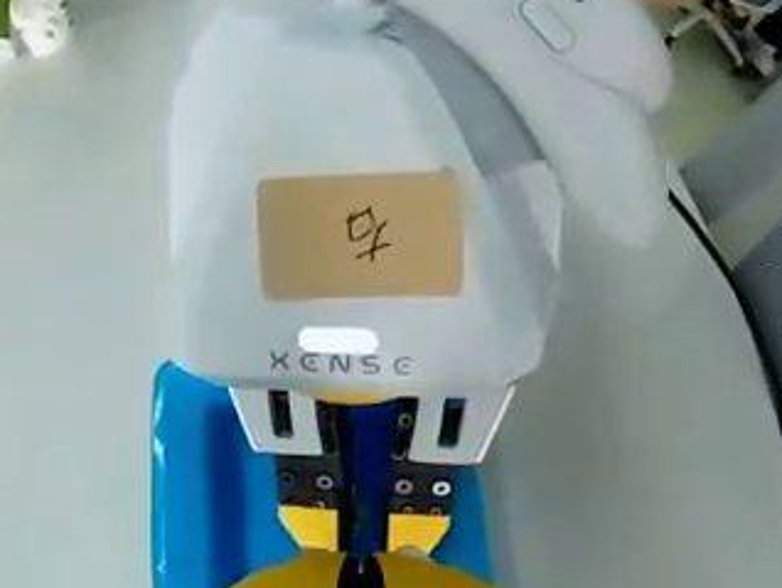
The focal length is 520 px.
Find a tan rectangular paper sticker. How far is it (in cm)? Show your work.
Pixel: (343, 232)
Endpoints: (258, 242), (459, 233)
Size in the image = √((459 - 258)² + (242 - 233)²) = 201 px
True size ≈ 2.4 cm
Depth = focal length · true size / size in the image = 520 · 2.4 / 201 = 6.2 cm
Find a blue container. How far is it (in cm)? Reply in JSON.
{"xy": [217, 532], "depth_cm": 21.2}
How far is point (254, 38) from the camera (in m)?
0.066
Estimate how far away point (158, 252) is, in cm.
28.6
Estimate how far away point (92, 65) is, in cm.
38.1
